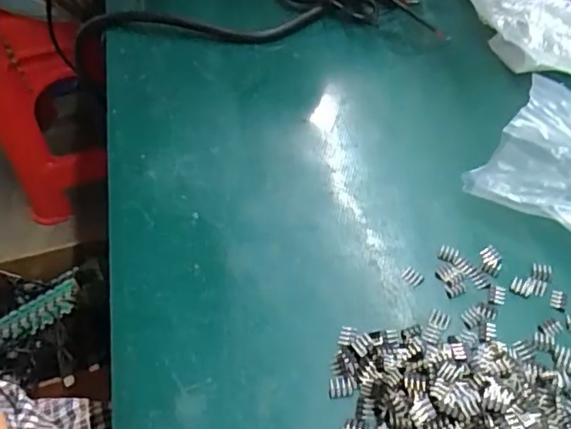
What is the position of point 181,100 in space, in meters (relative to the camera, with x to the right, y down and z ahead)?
(-0.067, -0.075, 0.364)

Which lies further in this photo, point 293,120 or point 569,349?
point 293,120

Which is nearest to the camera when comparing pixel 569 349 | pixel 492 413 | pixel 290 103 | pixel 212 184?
pixel 492 413

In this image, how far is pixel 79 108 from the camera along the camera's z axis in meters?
1.455

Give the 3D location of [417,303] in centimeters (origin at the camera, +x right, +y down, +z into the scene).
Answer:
(6.5, 4.4, 26.3)

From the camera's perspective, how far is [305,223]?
295 millimetres

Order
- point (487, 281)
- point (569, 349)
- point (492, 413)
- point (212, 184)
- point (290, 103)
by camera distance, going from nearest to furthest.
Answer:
point (492, 413), point (569, 349), point (487, 281), point (212, 184), point (290, 103)

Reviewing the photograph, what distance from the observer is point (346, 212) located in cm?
30.1

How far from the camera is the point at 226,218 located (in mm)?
299

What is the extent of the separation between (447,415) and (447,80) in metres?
0.238

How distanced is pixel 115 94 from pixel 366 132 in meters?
0.163

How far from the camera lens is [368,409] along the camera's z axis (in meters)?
0.229

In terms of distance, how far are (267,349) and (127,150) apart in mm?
156

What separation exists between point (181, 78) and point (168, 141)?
6.4 cm

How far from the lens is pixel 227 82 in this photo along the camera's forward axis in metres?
0.376

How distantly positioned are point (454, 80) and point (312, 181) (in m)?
0.136

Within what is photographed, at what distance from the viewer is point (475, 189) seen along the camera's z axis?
29.4 cm

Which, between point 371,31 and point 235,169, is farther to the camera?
point 371,31

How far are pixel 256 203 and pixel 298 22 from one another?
0.174m

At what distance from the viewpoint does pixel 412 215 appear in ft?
0.978

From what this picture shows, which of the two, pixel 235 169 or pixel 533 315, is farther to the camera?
pixel 235 169

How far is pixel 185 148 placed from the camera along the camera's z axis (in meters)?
0.337

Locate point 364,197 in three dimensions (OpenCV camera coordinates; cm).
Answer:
(4.5, -0.9, 30.6)
